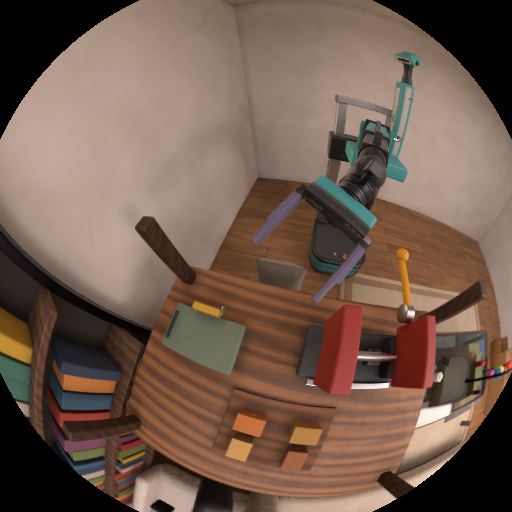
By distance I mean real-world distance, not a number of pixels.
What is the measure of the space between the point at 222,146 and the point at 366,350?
1733 mm

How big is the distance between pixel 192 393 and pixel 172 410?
115 mm

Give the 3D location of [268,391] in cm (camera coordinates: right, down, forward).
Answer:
(3.7, 39.8, 38.6)

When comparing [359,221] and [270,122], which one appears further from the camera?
[270,122]

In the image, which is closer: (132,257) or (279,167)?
(132,257)

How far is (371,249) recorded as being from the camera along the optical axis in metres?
1.55

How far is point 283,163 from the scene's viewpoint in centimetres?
215.4

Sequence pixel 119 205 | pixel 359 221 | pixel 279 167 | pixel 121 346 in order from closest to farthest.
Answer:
pixel 359 221 < pixel 121 346 < pixel 119 205 < pixel 279 167

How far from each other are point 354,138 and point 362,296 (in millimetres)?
1260

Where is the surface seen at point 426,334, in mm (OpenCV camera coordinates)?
(393, 181, 216)

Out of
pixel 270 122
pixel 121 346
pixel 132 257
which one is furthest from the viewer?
pixel 270 122

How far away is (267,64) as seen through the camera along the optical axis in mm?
1006

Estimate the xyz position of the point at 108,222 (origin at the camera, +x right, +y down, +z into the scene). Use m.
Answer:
(-0.674, -0.153, 0.557)

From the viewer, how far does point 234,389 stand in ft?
1.27

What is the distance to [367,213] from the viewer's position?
234 millimetres

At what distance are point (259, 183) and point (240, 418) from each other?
257.3 cm

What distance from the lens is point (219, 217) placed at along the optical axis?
1622 millimetres

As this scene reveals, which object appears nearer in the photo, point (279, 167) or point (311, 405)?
point (311, 405)

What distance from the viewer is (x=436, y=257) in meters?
1.34

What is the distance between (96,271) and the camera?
20.69 inches

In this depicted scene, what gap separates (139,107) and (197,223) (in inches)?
37.82

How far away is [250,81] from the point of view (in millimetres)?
1238

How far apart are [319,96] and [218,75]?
1132 mm
